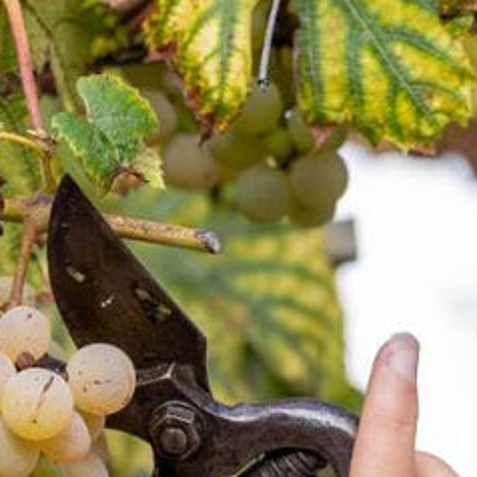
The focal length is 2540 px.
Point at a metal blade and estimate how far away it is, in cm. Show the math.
Position in the image: (115, 291)
Edge pixels: (53, 199), (203, 387)
Span in the image = √((203 − 53)² + (387 − 199)²) = 241 px
Actual span ≈ 5.3 cm
Depth = focal length × actual span / span in the image = 2540 × 5.3 / 241 = 55.9 cm
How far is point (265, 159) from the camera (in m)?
0.707
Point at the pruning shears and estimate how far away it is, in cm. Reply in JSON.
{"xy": [213, 453], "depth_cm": 58.3}
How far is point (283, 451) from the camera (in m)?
0.582
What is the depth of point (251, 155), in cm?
70.6
